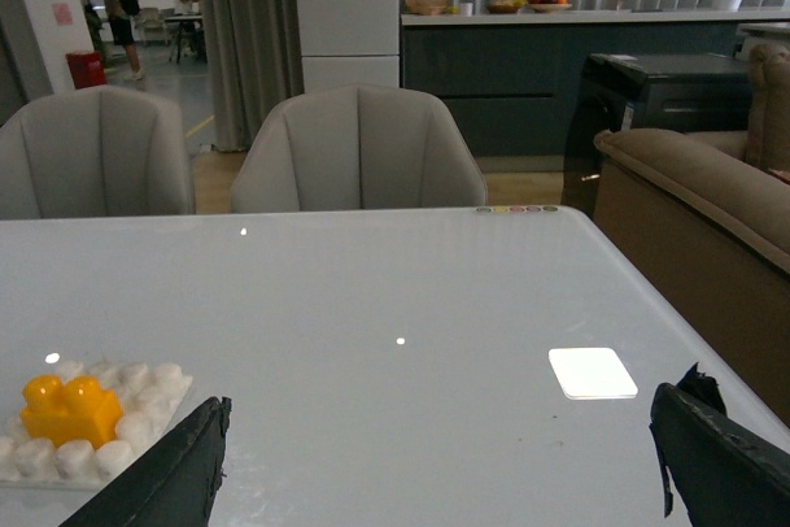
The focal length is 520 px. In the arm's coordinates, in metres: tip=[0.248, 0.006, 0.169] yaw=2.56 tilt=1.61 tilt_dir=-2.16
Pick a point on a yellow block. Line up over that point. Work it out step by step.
Yellow block: at (70, 408)
Going straight down, the gripper lands: below the image
Error right in the image: about -0.246 m
Error up in the image: about 0.225 m
Image right, in the arm's axes = (cos(yaw), sin(yaw)) = (cos(2.56), sin(2.56)) = (-0.836, 0.549)
Image up, in the arm's axes = (-sin(yaw), cos(yaw)) = (-0.549, -0.836)
Move = error right * image right + error up * image up = -0.246 * (-0.836, 0.549) + 0.225 * (-0.549, -0.836) = (0.082, -0.323) m
New position = tip + move = (0.248, 0.006) + (0.082, -0.323) = (0.330, -0.317) m
Distance to move = sqrt(0.082^2 + (-0.323)^2) = 0.333 m
Lined up before moving (within 0.02 m)? 0.333 >= 0.02, so no
